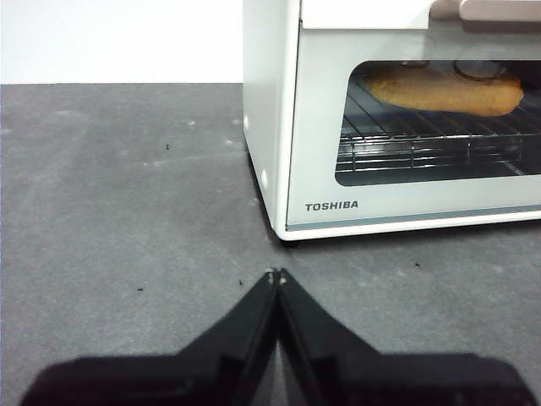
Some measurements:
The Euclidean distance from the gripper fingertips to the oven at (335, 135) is 150 millimetres.
